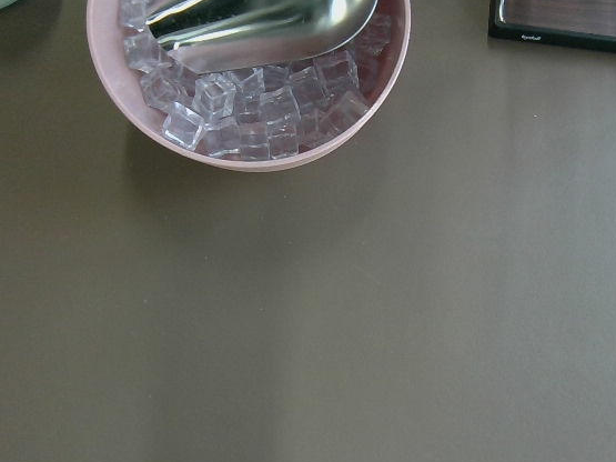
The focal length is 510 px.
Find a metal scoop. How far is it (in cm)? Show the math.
Location: (220, 24)
Edge pixels: (149, 26), (362, 26)
Apparent span = 362 - 149 = 213 px
Actual span ≈ 13.8 cm
Distance from the camera = focal length * actual span / apparent span = 510 * 13.8 / 213 = 33.0 cm
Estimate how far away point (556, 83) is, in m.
0.425
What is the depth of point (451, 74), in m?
0.422
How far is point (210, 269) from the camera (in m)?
0.390
